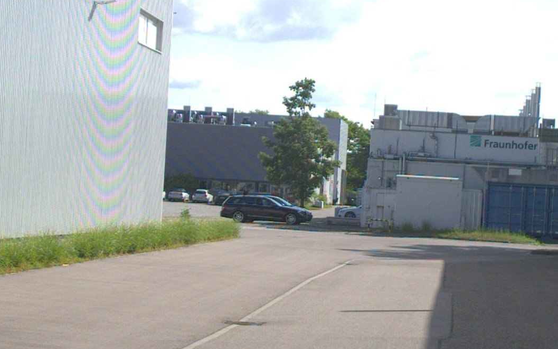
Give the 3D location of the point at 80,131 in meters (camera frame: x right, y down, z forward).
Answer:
(-4.78, -1.02, 43.60)

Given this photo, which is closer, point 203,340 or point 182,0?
point 203,340

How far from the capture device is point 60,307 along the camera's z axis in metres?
22.6

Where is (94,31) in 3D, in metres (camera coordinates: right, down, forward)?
(-4.54, -3.50, 44.66)

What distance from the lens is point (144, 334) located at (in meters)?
19.6

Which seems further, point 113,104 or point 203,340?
point 113,104

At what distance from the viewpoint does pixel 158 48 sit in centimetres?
5347

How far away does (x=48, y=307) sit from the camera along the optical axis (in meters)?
22.3

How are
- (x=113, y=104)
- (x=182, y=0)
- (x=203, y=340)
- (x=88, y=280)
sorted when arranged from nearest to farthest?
(x=203, y=340) < (x=88, y=280) < (x=113, y=104) < (x=182, y=0)

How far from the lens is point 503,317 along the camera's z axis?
24.3 metres

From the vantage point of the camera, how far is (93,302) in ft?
79.0

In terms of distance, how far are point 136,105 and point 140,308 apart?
1073 inches

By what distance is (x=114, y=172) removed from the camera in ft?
157

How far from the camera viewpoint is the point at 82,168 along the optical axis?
44.1 metres

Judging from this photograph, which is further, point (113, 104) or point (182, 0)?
point (182, 0)

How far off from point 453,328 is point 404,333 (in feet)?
4.12

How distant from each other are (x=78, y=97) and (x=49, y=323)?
23.7 metres

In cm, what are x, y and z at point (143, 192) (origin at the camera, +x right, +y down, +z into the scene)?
(-393, 53, 5241)

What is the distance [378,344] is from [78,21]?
2476 centimetres

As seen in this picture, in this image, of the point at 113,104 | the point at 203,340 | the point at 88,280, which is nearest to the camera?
the point at 203,340

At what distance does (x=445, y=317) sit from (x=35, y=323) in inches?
252

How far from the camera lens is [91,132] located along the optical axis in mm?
44855

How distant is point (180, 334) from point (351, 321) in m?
3.82
